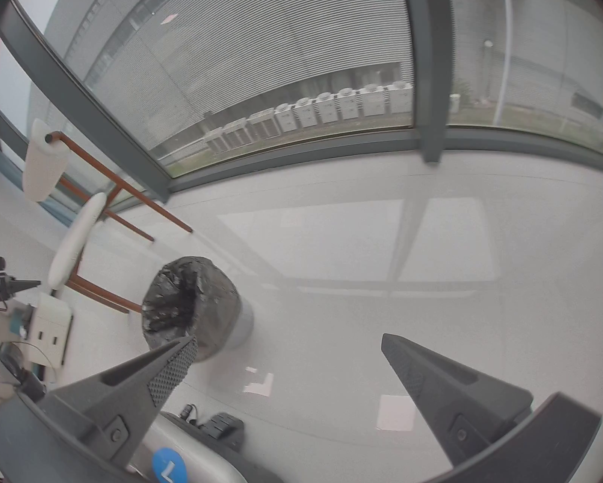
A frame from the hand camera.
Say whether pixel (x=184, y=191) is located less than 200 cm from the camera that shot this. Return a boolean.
True
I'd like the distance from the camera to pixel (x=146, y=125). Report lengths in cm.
73.4
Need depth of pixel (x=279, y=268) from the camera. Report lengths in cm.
59.7
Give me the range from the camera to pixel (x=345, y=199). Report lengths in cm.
63.7
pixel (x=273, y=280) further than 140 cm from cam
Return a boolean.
False
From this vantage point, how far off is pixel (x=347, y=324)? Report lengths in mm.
452
